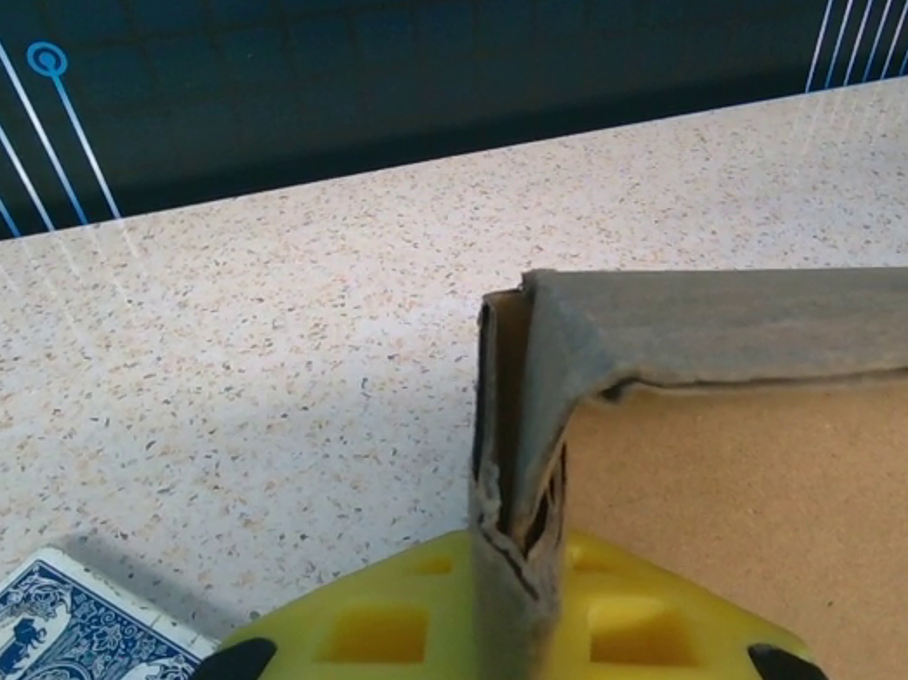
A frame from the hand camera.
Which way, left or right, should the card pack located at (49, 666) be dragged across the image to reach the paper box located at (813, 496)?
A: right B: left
A: right
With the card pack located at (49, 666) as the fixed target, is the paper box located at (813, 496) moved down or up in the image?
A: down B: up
A: down
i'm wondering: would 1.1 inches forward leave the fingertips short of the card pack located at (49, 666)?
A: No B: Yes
B: Yes
